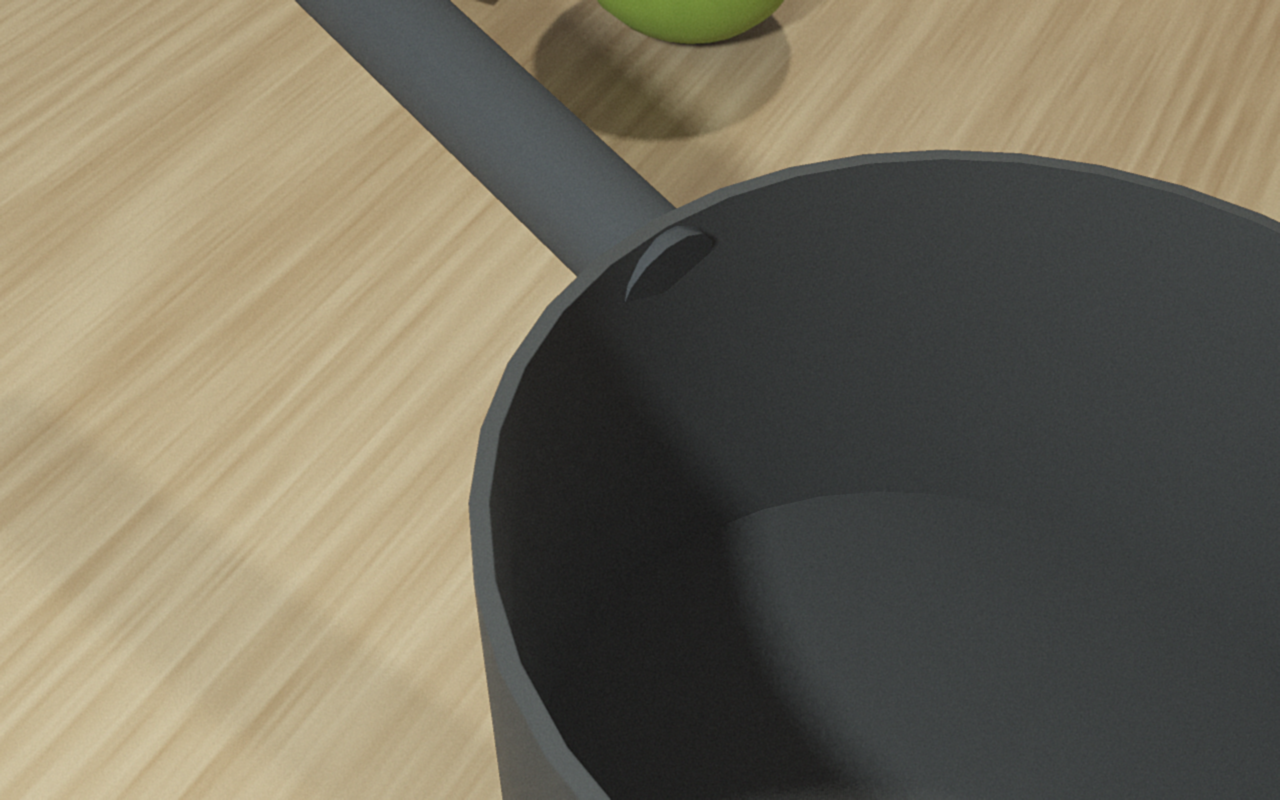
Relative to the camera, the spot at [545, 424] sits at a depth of 10 inches.
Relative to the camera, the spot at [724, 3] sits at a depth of 18 inches.
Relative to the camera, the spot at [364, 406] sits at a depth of 14 inches.
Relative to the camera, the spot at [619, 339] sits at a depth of 11 inches.
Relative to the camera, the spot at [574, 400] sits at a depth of 10 inches.
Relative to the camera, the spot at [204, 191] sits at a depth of 17 inches.
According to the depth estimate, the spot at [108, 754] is 12 inches from the camera.
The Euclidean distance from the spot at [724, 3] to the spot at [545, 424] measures 9 inches.
